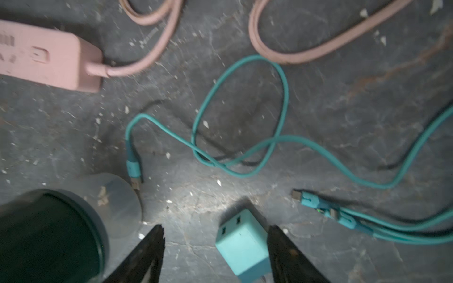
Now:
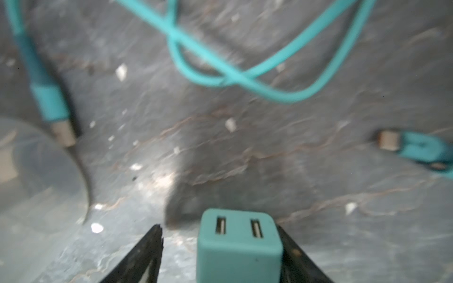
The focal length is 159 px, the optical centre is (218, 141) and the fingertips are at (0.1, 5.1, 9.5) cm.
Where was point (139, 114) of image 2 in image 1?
[174, 174]
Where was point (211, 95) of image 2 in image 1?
[210, 168]
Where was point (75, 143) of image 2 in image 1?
[140, 187]
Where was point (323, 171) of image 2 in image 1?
[268, 209]
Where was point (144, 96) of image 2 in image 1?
[177, 166]
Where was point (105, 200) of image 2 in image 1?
[149, 219]
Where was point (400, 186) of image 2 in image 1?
[309, 220]
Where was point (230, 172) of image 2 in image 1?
[219, 207]
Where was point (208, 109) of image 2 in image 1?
[208, 174]
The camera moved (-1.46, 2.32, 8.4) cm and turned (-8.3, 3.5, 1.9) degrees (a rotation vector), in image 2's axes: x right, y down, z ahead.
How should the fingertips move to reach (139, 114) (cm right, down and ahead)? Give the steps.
In image 1: (174, 174)
Lens distortion: small, but non-square pixels can throw off triangulation
Depth ≈ 8.3 cm
Right of the camera = (x - centre x) × depth / focal length = (139 - 218) × 8.3 / 159 = -4.1 cm
Down from the camera = (y - centre y) × depth / focal length = (114 - 141) × 8.3 / 159 = -1.4 cm
From the fingertips = (right, down, depth) - fingertips = (-4.1, -1.4, 8.3) - (0.1, 5.1, 9.5) = (-4.2, -6.5, -1.2) cm
Between the fingers? no
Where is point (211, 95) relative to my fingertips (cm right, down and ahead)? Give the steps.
In image 1: (210, 168)
Lens distortion: small, but non-square pixels can throw off triangulation
Depth ≈ 7.8 cm
Right of the camera ≈ -0.3 cm
Down from the camera ≈ -2.1 cm
From the fingertips = (right, down, depth) - fingertips = (-0.3, -2.1, 7.8) - (0.1, 5.1, 9.5) = (-0.4, -7.2, -1.7) cm
Between the fingers? no
